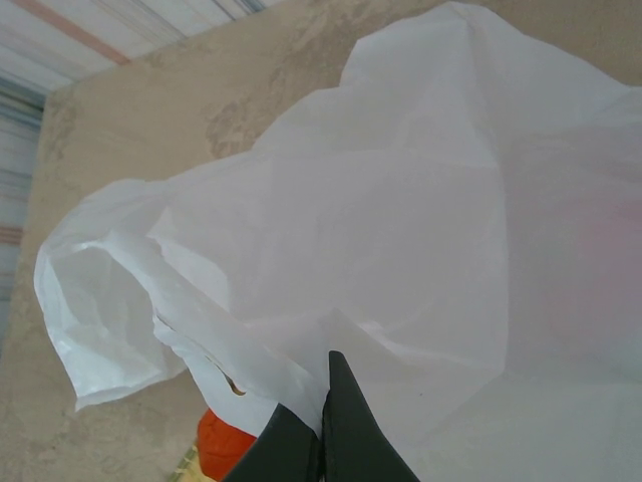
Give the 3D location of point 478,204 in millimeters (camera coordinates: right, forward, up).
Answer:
(125, 307, 27)

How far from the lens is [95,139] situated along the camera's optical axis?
62.4 cm

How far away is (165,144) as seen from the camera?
1.745 ft

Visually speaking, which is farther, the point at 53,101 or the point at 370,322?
the point at 53,101

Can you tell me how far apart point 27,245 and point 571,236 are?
2.635 feet

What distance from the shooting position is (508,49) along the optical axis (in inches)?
12.35

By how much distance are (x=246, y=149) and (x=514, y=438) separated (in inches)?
14.67

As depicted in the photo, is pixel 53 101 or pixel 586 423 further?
pixel 53 101

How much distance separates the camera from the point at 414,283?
0.322 metres

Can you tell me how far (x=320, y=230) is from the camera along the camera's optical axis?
0.367 meters

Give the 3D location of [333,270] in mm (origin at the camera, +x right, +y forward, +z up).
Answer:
(13, 356, -29)

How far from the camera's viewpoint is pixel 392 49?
36.1 cm

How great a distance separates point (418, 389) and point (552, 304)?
11.6cm

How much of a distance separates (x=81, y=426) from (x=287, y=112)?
0.496 metres

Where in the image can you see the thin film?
[401,221]

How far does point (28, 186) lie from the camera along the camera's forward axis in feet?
2.493

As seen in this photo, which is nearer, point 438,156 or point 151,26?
point 438,156

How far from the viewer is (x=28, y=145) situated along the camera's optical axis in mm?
758
